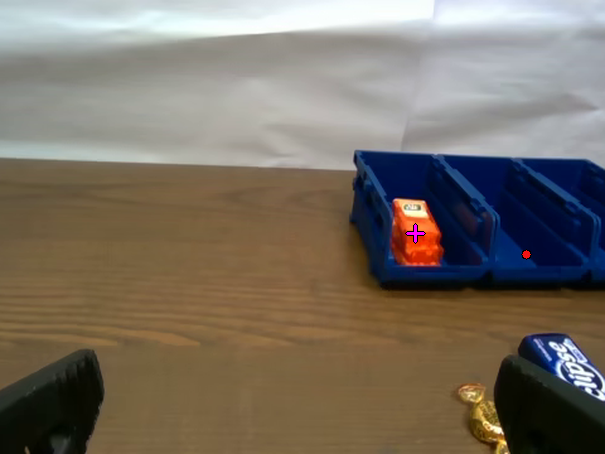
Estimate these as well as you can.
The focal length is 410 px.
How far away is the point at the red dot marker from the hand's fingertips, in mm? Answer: 446 millimetres
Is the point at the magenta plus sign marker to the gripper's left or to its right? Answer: Right
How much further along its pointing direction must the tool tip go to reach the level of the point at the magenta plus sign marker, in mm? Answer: 297 millimetres
